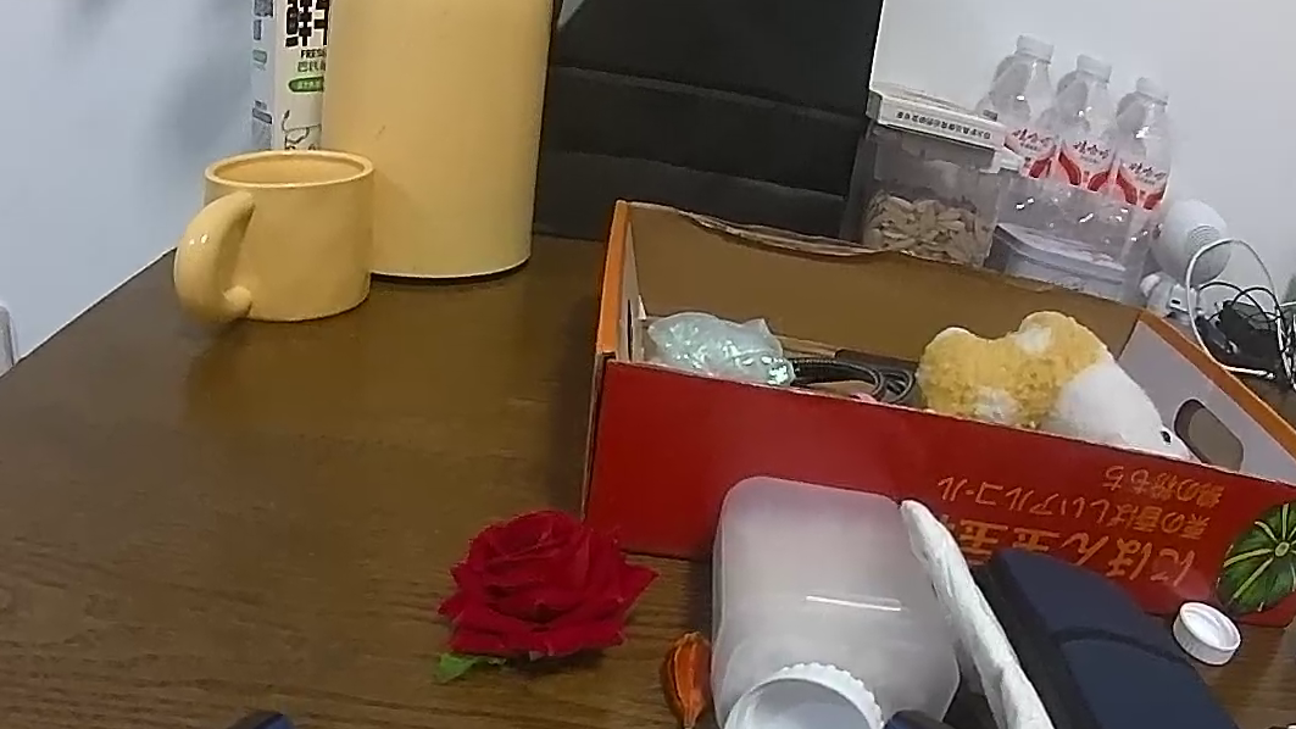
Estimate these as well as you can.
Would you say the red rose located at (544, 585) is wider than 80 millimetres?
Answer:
no
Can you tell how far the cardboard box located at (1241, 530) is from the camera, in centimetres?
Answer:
I'd say 29.2 centimetres.
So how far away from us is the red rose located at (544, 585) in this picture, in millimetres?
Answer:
250 millimetres from the camera.
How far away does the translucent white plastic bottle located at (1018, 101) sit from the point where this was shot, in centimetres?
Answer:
About 66.2 centimetres.
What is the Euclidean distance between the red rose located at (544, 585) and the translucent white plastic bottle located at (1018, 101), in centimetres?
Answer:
Best guess: 66.5 centimetres.
